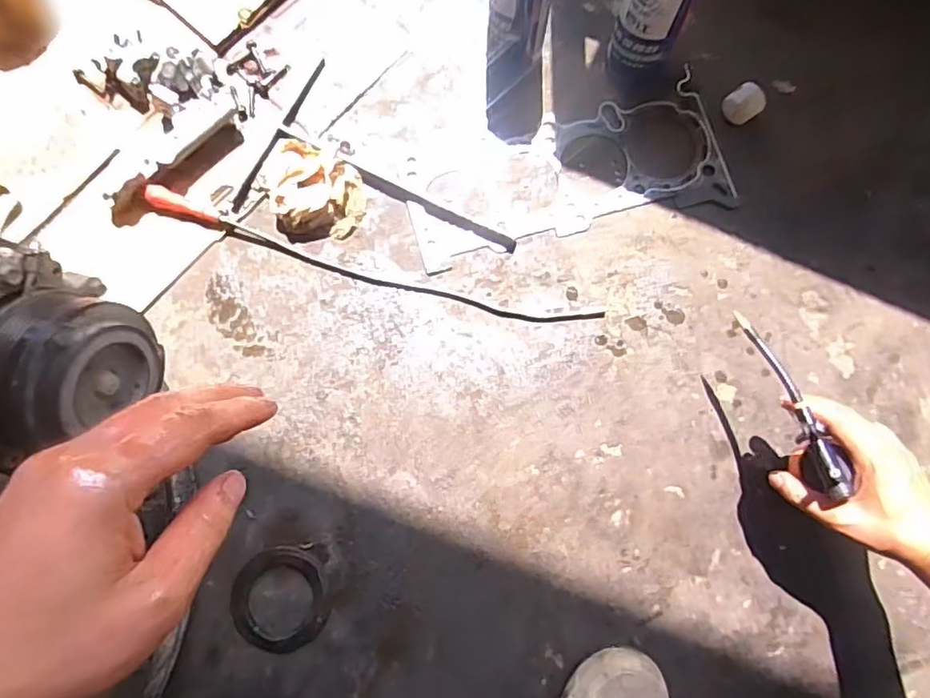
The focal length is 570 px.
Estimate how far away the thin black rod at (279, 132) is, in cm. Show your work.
Edges: (325, 64), (232, 212)
Real size ≈ 19.6 cm
Size in pixels = √((325 − 232)² + (212 − 64)²) = 175 px
Depth = focal length × real size ÷ size in pixels = 570 × 19.6 ÷ 175 = 63.8 cm
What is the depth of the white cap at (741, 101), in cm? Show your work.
Edges: (724, 118), (762, 89)
Real size ≈ 5.3 cm
Size in pixels = √((762 − 724)² + (118 − 89)²) = 48 px
Depth = focal length × real size ÷ size in pixels = 570 × 5.3 ÷ 48 = 62.9 cm
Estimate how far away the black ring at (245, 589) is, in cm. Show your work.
Edges: (282, 545), (282, 654)
Real size ≈ 10.8 cm
Size in pixels = 654 − 545 = 109 px
Depth = focal length × real size ÷ size in pixels = 570 × 10.8 ÷ 109 = 56.5 cm
